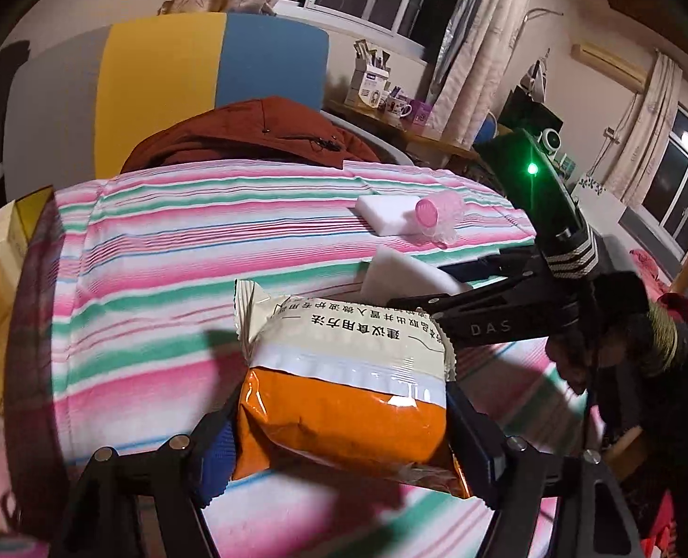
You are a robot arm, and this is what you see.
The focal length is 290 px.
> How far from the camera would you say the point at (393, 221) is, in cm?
Roughly 31 cm.
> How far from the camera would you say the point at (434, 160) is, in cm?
Roughly 126 cm.
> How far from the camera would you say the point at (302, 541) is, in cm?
Roughly 8 cm.
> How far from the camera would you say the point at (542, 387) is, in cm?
Roughly 19 cm.
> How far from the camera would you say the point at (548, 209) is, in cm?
Roughly 11 cm.
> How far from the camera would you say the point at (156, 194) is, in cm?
Roughly 26 cm.
